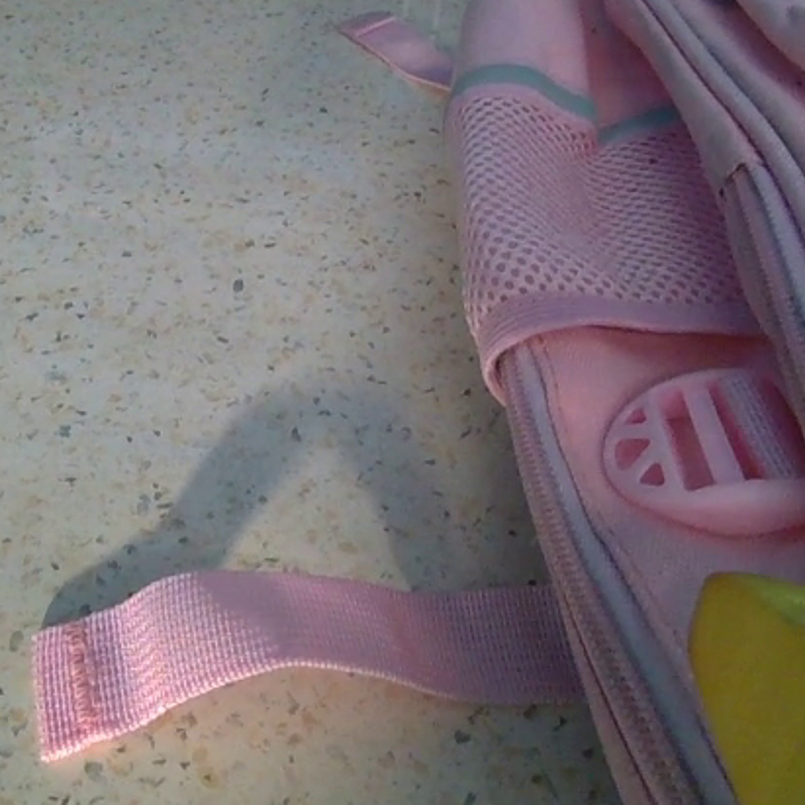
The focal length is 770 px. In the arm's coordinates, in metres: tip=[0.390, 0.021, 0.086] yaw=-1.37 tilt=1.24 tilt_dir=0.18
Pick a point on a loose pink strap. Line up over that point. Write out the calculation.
Loose pink strap: pixel (296, 639)
Spot straight below the gripper: (281, 776)
Error right in the image ≈ 0.002 m
Error up in the image ≈ 0.025 m
Image right, in the arm's axes = (cos(yaw), sin(yaw)) = (cos(-1.37), sin(-1.37)) = (0.199, -0.980)
Image up, in the arm's axes = (-sin(yaw), cos(yaw)) = (0.980, 0.199)
Move = error right × image right + error up × image up = 0.002 × (0.199, -0.980) + 0.025 × (0.980, 0.199) = (0.025, 0.003) m
New position = tip + move = (0.390, 0.021) + (0.025, 0.003) = (0.415, 0.024) m
Distance to move = √(0.025² + 0.003²) = 0.025 m
Already lined up (within 0.02 m)? 0.025 ≥ 0.02, so no
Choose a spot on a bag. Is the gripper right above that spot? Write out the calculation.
Bag: pixel (688, 257)
Spot straight below the gripper: (281, 776)
Error right in the image ≈ 0.087 m
Error up in the image ≈ 0.093 m
Image right, in the arm's axes = (cos(yaw), sin(yaw)) = (cos(-1.37), sin(-1.37)) = (0.199, -0.980)
Image up, in the arm's axes = (-sin(yaw), cos(yaw)) = (0.980, 0.199)
Move = error right × image right + error up × image up = 0.087 × (0.199, -0.980) + 0.093 × (0.980, 0.199) = (0.108, -0.067) m
New position = tip + move = (0.390, 0.021) + (0.108, -0.067) = (0.498, -0.046) m
Distance to move = √(0.108² + (-0.067)²) = 0.127 m
Lined up (within 0.02 m)? 0.127 ≥ 0.02, so no
